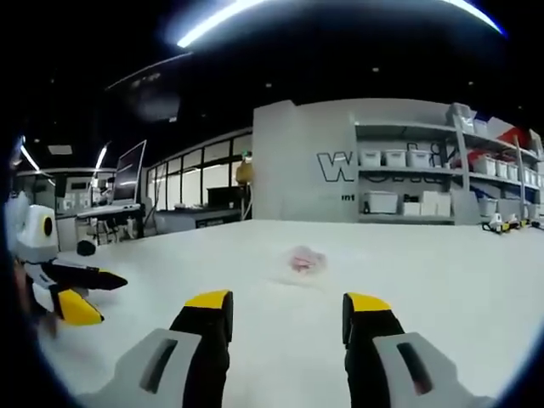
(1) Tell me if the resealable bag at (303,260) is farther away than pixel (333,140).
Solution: No.
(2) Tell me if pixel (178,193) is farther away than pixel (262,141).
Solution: Yes.
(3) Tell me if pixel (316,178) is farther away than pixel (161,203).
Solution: No.
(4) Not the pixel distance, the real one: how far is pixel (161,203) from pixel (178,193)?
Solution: About 0.98 m.
